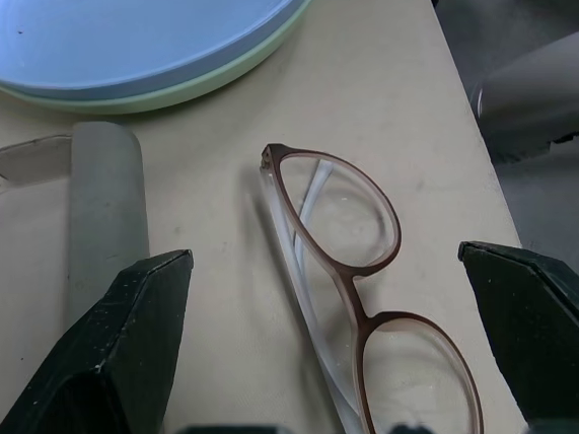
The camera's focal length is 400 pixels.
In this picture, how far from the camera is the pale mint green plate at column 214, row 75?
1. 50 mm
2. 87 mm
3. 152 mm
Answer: 3
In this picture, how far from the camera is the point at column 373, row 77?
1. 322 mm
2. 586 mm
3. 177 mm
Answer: 3
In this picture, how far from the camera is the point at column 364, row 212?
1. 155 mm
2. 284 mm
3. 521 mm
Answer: 1
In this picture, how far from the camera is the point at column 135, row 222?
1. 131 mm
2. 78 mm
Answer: 1
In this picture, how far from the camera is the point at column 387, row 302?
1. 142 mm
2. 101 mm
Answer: 1
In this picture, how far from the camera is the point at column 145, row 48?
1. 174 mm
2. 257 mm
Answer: 1
